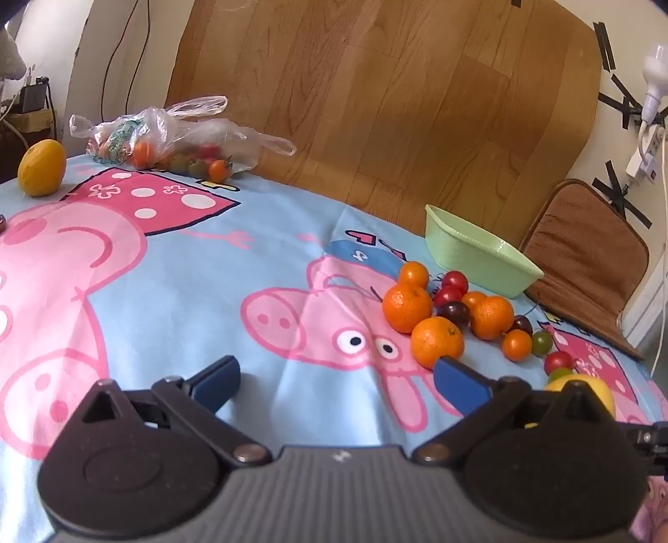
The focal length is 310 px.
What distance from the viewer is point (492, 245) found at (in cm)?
49.6

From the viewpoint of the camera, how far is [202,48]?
0.402 m

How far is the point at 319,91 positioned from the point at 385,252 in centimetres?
30.9

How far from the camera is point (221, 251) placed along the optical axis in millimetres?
236

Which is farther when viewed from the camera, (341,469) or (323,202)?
(323,202)

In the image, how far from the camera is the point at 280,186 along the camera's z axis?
444mm

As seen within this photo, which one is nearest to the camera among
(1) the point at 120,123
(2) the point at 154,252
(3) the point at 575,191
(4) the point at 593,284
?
(2) the point at 154,252

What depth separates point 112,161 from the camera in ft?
1.025

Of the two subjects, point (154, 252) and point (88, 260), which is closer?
point (88, 260)

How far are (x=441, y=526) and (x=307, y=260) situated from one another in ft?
0.805

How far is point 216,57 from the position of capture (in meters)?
0.412

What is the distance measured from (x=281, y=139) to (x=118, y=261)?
13.57 inches

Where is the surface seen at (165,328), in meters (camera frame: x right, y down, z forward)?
(-0.099, 0.023, 0.153)

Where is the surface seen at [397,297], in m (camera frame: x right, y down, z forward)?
(0.040, 0.008, 0.227)

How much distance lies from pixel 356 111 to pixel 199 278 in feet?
1.285

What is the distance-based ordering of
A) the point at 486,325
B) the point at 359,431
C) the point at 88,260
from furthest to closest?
the point at 486,325 → the point at 88,260 → the point at 359,431

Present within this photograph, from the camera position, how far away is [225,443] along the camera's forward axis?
6.2 cm

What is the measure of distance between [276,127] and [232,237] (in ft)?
1.043

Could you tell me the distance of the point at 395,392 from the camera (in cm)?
17.5

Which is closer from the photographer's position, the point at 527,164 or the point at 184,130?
the point at 184,130

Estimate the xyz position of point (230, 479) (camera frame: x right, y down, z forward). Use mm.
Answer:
(-22, 38, 50)

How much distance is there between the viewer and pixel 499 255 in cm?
34.1

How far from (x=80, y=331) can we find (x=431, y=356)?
0.214m
